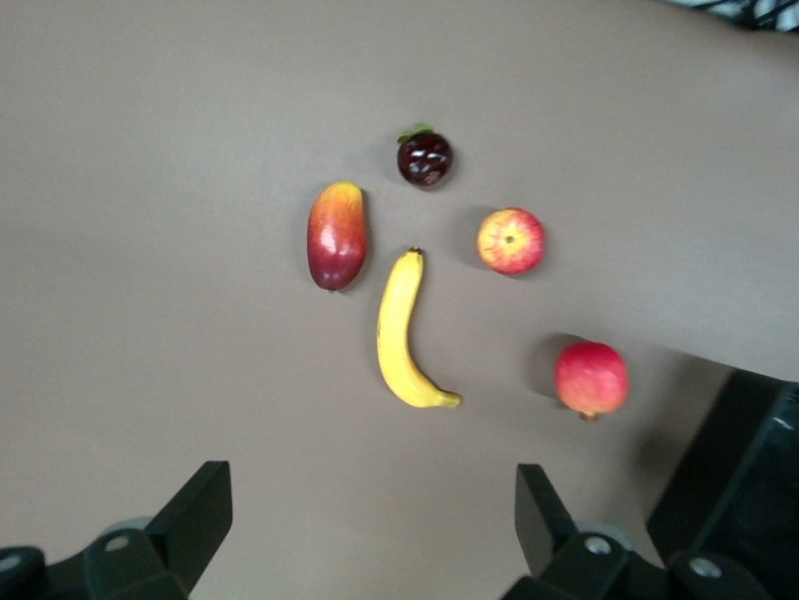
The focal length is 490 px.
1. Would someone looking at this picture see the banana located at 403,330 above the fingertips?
Yes.
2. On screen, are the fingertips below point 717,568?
No.
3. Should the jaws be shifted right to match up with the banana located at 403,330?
yes
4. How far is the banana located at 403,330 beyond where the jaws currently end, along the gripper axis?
0.390 metres in the pointing direction.
